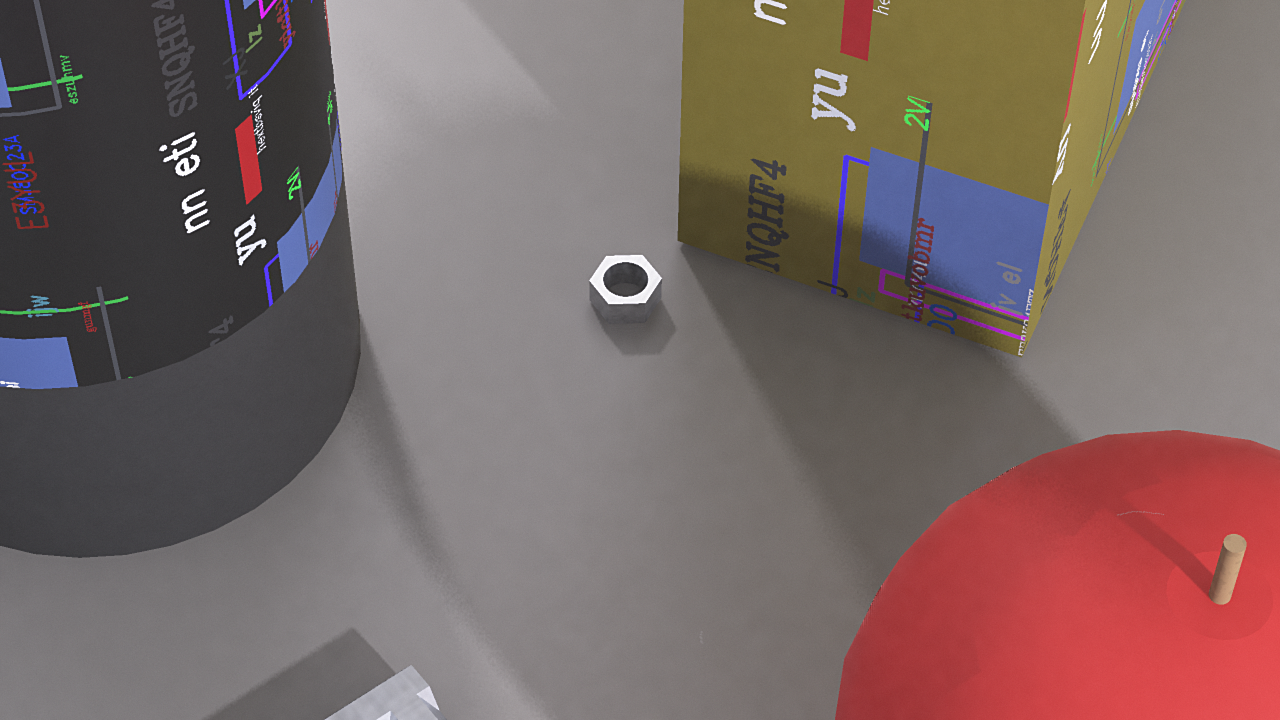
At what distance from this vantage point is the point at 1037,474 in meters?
0.349

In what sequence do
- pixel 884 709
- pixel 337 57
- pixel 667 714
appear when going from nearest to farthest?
pixel 884 709 < pixel 667 714 < pixel 337 57

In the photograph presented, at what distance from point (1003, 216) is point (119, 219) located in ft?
0.427

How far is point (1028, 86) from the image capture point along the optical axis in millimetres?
399

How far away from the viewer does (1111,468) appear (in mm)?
343

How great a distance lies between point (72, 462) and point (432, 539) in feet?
0.176

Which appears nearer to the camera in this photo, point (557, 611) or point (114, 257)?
point (114, 257)

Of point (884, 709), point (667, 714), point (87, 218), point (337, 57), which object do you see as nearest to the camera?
point (884, 709)

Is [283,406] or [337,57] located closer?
[283,406]

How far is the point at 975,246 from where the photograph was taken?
428 millimetres

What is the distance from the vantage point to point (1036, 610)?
329mm

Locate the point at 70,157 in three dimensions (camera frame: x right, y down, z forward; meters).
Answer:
(-0.069, -0.025, 0.354)

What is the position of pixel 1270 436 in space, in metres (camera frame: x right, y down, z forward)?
(0.094, 0.011, 0.435)

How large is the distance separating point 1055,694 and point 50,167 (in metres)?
0.136

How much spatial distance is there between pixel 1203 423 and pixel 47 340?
0.563 ft

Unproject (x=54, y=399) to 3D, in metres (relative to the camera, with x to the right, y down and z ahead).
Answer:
(-0.079, 0.005, 0.390)

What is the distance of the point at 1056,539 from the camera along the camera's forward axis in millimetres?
334

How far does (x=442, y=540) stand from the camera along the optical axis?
0.422 meters

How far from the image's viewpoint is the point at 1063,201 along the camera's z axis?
428 millimetres

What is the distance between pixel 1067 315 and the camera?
449 millimetres

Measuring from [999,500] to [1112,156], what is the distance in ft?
0.438

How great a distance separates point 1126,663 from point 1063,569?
1.4 cm
